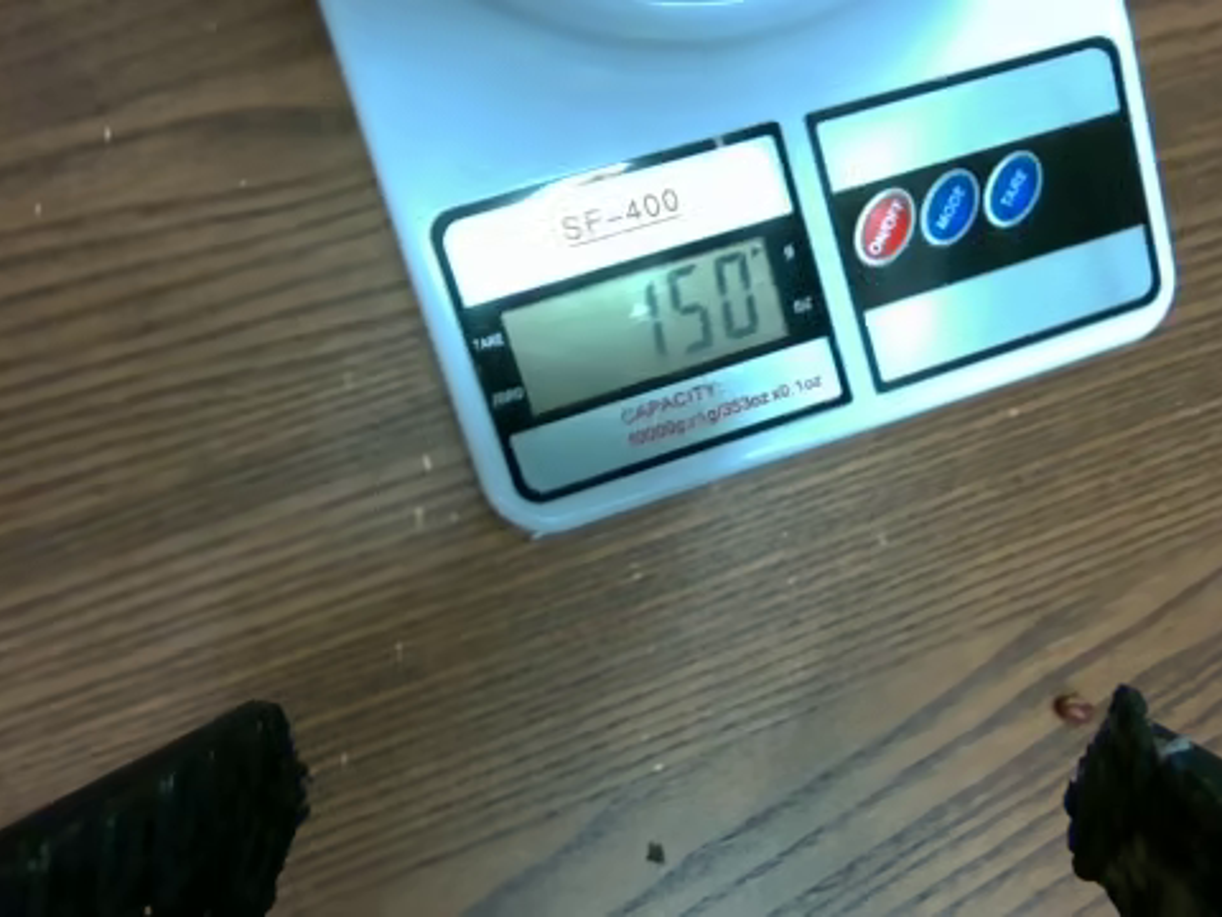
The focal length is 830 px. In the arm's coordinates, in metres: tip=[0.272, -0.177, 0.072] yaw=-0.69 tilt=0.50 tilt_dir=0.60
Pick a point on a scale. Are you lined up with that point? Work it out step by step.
Scale: at (780, 217)
Going straight down, the gripper lands at: (644, 630)
Offset right in the picture: about 0.023 m
Offset up in the picture: about 0.082 m
Picture right, in the arm's axes = (cos(yaw), sin(yaw)) = (cos(-0.69), sin(-0.69)) = (0.771, -0.637)
Picture up, in the arm's axes = (-sin(yaw), cos(yaw)) = (0.637, 0.771)
Move = offset right * picture right + offset up * picture up = 0.023 * (0.771, -0.637) + 0.082 * (0.637, 0.771) = (0.070, 0.049) m
Target = tip + move = (0.272, -0.177) + (0.070, 0.049) = (0.342, -0.128) m
Distance to move = sqrt(0.070^2 + 0.049^2) = 0.085 m
Lined up (within 0.02 m)? 0.085 >= 0.02, so no
